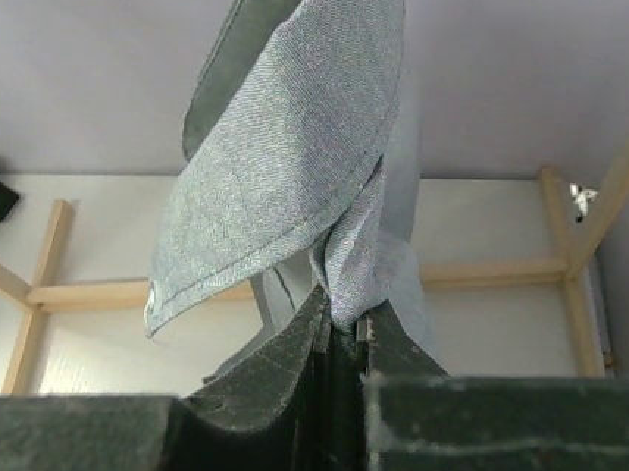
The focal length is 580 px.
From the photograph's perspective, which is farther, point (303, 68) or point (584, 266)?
point (584, 266)

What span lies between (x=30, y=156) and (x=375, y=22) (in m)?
0.744

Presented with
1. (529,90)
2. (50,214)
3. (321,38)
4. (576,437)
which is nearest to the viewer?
(576,437)

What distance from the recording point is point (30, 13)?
555 mm

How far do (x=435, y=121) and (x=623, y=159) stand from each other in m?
0.225

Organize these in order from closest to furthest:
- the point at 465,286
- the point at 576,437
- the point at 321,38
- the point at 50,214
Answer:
1. the point at 576,437
2. the point at 321,38
3. the point at 465,286
4. the point at 50,214

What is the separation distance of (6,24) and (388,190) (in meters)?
0.566

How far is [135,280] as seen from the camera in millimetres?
694

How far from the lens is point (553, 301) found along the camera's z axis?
24.02 inches

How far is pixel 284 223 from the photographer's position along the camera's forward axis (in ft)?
0.408

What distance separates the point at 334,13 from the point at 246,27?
0.298ft

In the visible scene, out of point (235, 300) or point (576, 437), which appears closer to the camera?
point (576, 437)

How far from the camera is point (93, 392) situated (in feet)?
2.091

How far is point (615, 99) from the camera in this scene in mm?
552

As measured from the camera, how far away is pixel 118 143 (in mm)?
720

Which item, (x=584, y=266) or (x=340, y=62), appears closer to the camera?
(x=340, y=62)

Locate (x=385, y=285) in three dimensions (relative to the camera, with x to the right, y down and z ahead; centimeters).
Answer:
(1.6, 1.1, 13.0)

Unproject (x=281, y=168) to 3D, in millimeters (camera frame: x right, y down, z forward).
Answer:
(-7, -14, 122)

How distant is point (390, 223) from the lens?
5.44 inches

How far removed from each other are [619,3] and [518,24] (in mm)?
84

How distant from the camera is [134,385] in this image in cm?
63.5

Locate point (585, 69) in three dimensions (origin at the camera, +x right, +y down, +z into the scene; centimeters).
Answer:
(25.9, -15.9, 52.4)

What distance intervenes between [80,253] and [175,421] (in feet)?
2.439
